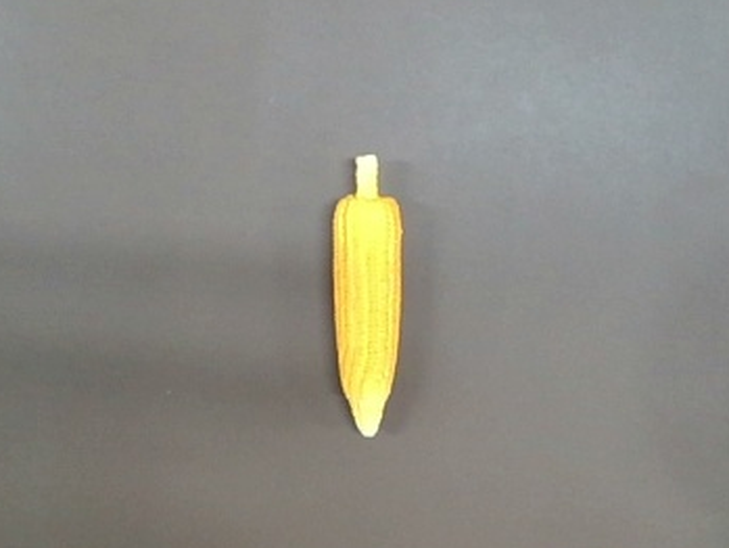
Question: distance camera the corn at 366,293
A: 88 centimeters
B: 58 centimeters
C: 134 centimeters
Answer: B

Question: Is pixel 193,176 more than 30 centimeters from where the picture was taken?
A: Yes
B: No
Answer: A

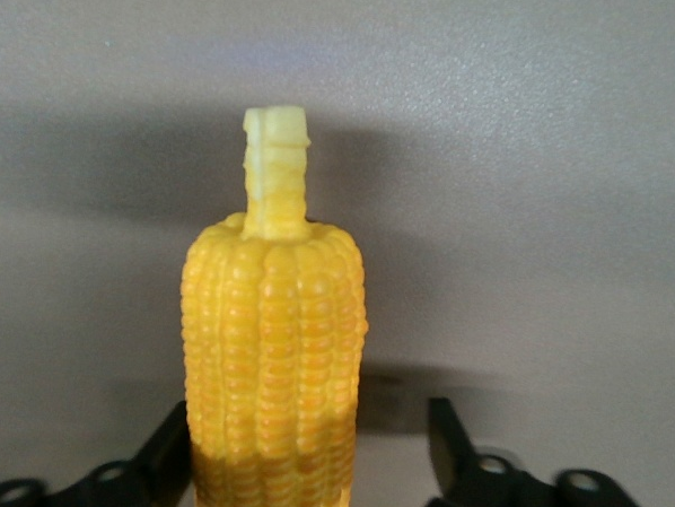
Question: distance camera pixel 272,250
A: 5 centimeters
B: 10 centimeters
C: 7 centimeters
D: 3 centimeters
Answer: B

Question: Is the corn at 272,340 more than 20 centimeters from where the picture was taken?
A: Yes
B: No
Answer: B

